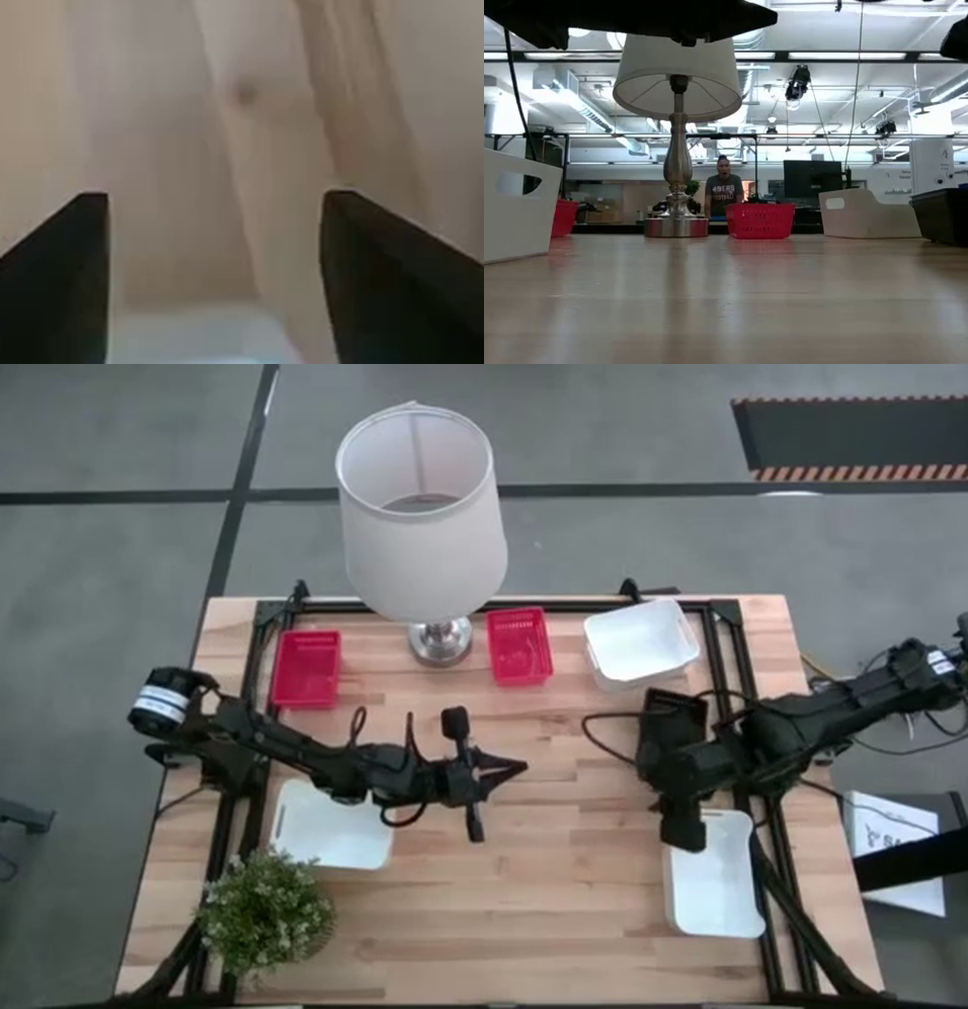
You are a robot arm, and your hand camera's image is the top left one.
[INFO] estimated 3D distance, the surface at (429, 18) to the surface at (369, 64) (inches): 1.0
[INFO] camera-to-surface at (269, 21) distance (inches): 10.8
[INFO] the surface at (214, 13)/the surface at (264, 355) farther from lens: surface at (214, 13)
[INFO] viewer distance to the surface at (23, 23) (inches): 10.9
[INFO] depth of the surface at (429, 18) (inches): 10.8
